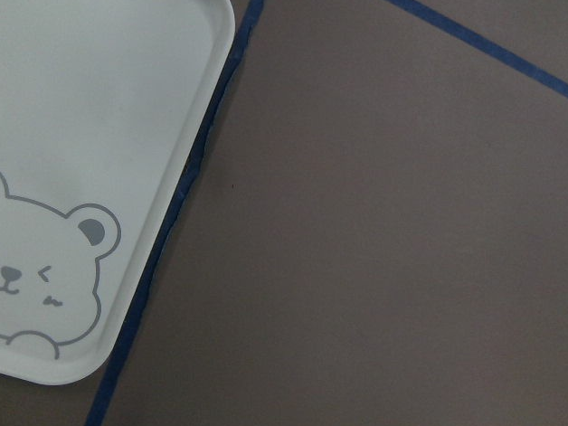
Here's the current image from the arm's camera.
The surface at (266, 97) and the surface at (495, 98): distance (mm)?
171 millimeters
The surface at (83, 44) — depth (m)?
0.253 meters
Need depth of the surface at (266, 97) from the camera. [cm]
27.9 centimeters
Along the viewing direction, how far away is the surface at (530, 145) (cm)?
32.1 centimeters
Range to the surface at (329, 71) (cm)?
28.7 centimeters
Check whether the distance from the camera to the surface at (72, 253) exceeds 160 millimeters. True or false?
True
